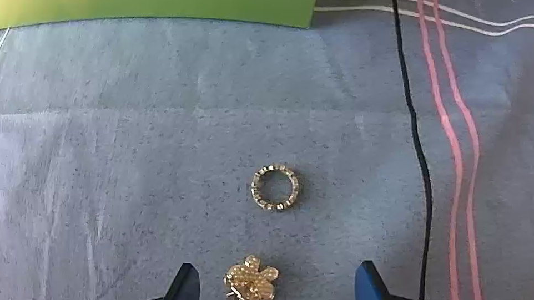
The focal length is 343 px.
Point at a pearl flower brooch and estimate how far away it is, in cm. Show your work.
Pixel: (251, 281)
Endpoints: (233, 296), (274, 268)
Apparent span = √((274 − 233)² + (296 − 268)²) = 50 px
Actual span ≈ 2.2 cm
Distance from the camera = focal length × actual span / apparent span = 343 × 2.2 / 50 = 15.1 cm
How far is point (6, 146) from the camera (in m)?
0.159
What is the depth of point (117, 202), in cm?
15.6
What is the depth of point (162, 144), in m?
0.166
